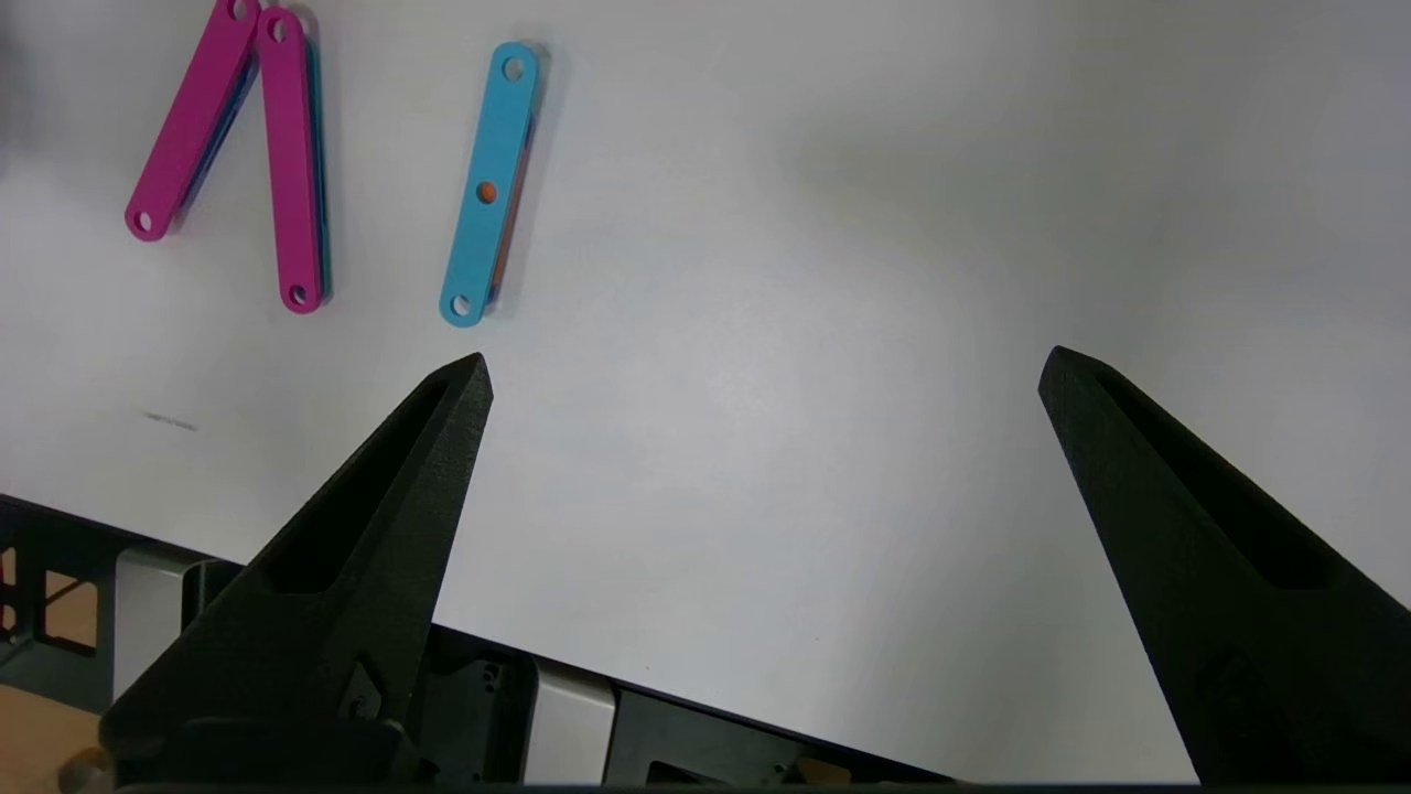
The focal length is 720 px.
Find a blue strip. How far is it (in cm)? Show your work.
Position in the image: (512, 95)
Edges: (461, 327), (522, 44)
Size in the image = √((522 - 461)² + (327 - 44)²) = 289 px
Physical size ≈ 11.9 cm
Depth = focal length × physical size / size in the image = 720 × 11.9 / 289 = 29.6 cm
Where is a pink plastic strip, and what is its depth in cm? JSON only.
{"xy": [223, 51], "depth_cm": 30.9}
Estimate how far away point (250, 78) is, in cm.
32.2
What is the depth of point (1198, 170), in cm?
26.2
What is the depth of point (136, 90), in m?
0.335
